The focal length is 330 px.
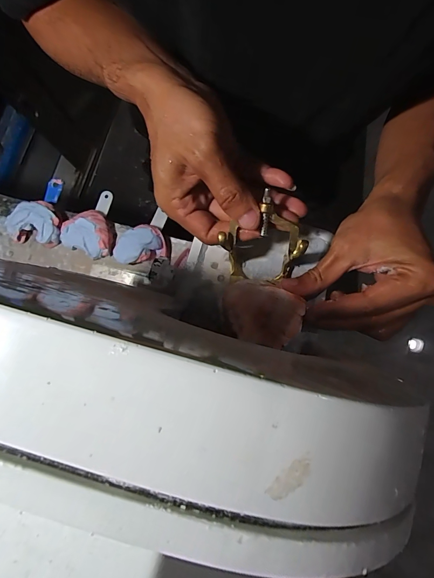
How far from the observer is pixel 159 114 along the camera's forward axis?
0.721 ft

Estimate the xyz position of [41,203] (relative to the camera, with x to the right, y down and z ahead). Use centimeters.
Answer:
(-25.3, -12.9, 47.8)

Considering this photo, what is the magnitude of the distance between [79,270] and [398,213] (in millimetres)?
420

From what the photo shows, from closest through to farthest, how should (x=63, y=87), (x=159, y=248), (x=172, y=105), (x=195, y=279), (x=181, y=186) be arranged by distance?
(x=172, y=105) < (x=181, y=186) < (x=195, y=279) < (x=159, y=248) < (x=63, y=87)

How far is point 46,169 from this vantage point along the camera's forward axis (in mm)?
1352

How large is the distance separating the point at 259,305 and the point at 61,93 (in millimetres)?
1244

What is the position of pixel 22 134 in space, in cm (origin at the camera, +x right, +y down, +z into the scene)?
(-68.7, -55.6, 114.1)

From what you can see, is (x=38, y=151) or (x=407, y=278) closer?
(x=407, y=278)

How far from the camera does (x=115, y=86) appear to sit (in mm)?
253

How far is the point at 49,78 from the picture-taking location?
3.435 feet

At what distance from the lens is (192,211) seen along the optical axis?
251 millimetres

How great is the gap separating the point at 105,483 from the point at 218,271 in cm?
21.7

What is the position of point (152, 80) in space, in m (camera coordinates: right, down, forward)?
(-0.047, -0.151, 0.223)

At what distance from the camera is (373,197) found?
26.8 cm

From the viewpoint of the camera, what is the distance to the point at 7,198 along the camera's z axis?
510mm

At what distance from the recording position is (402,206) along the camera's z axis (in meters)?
0.251

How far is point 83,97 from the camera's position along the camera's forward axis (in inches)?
48.42

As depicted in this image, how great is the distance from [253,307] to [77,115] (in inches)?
51.75

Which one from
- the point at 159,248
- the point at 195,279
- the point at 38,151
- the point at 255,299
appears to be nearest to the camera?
the point at 255,299

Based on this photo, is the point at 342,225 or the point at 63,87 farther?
the point at 63,87

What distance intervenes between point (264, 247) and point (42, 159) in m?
1.363

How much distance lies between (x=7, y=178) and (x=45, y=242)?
915 millimetres

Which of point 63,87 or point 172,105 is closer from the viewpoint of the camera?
point 172,105
